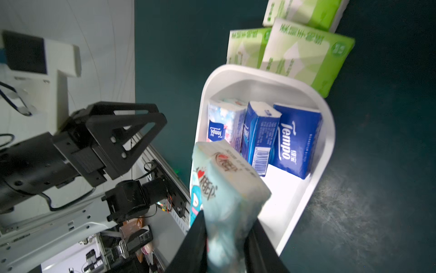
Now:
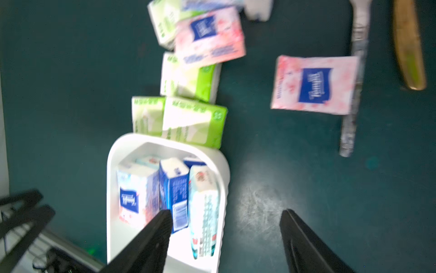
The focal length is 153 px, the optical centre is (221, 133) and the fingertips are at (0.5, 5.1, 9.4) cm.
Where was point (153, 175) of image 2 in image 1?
[240, 112]
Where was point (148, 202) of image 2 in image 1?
[232, 139]
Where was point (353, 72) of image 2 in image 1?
out of view
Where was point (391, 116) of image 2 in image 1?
out of view
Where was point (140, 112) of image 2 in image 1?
[236, 47]
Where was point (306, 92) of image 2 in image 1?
out of view
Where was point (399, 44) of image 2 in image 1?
out of view
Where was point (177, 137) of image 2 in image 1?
[277, 71]
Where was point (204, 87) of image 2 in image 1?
[328, 6]
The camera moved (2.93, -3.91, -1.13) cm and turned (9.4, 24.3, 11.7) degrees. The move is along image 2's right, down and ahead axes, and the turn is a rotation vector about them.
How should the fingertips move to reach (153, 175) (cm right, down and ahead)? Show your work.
Same point in image 1: (240, 112)
Lens distortion: small, but non-square pixels can throw off triangulation
Estimated depth ≈ 20.5 cm
Right of the camera ≈ -9.1 cm
Down from the camera ≈ 5.2 cm
Offset = (right, down, depth) - fingertips = (-9.1, 5.2, 20.5) - (0.5, 5.1, 9.4) = (-9.6, 0.1, 11.1) cm
Between the fingers? no
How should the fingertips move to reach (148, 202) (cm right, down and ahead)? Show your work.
Same point in image 1: (232, 139)
Lens distortion: small, but non-square pixels can throw off triangulation
Estimated depth ≈ 20.5 cm
Right of the camera ≈ -9.8 cm
Down from the camera ≈ 8.6 cm
Offset = (right, down, depth) - fingertips = (-9.8, 8.6, 20.5) - (0.5, 5.1, 9.4) = (-10.3, 3.5, 11.1) cm
Between the fingers? no
